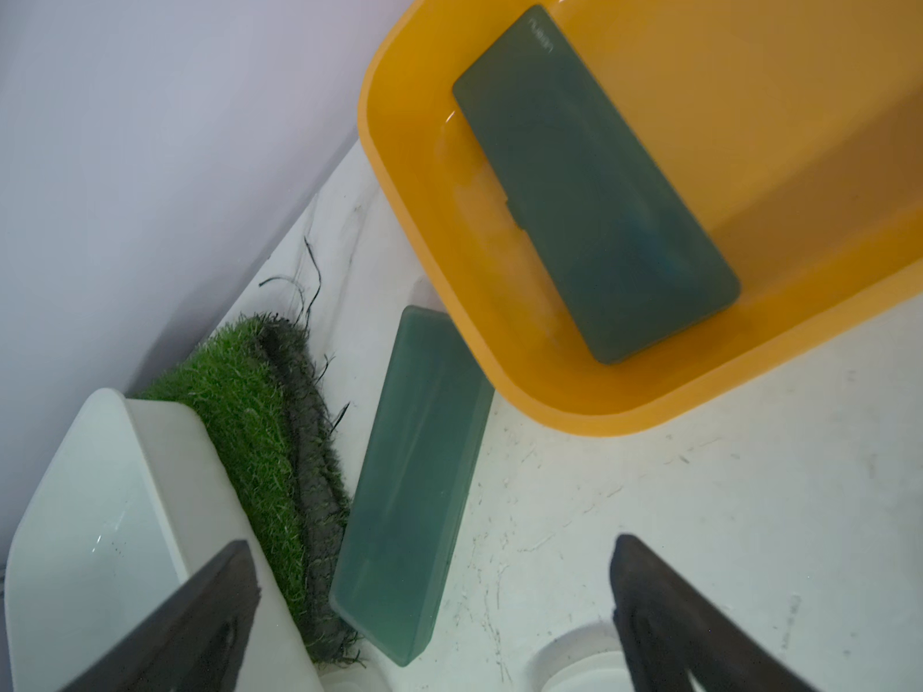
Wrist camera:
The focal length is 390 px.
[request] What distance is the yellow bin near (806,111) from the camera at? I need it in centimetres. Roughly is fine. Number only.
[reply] 18
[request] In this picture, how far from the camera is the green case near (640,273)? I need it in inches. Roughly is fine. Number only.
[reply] 7
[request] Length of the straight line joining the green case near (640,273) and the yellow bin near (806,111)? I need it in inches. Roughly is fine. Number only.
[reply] 4
